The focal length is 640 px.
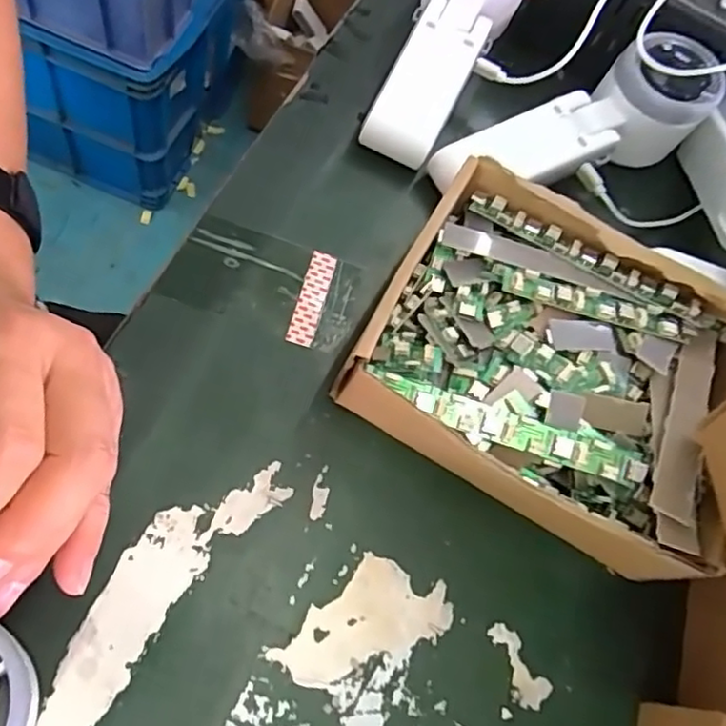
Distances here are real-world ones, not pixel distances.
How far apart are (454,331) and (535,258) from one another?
0.183ft

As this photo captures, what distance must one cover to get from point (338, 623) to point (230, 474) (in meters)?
0.08

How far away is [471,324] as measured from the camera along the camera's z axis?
0.31 metres

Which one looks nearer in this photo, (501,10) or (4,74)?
(4,74)

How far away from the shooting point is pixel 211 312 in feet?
1.01

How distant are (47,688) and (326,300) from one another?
20.9 centimetres

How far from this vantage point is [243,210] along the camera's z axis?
0.33 metres

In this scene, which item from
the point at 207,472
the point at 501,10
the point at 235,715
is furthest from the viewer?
the point at 501,10

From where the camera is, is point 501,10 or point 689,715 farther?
point 501,10

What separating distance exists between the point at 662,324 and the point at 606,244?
0.04 meters

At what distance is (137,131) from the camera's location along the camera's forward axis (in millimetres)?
975

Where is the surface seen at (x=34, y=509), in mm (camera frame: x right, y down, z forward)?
(-104, 46, 192)

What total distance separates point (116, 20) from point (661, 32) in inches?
28.86

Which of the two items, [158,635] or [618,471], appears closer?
[158,635]

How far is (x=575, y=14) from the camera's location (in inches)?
15.42

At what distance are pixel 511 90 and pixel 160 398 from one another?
0.895 ft

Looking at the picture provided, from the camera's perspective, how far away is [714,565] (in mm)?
269

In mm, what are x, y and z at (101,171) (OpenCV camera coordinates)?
(-477, -348, 1093)

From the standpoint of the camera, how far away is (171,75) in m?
0.91

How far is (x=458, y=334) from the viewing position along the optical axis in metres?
0.31

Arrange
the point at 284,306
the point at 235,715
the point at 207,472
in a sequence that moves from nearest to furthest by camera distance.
the point at 235,715, the point at 207,472, the point at 284,306

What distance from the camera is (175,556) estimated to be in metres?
0.27

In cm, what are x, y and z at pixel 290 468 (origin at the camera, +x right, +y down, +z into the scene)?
(-3.5, 4.8, 29.2)
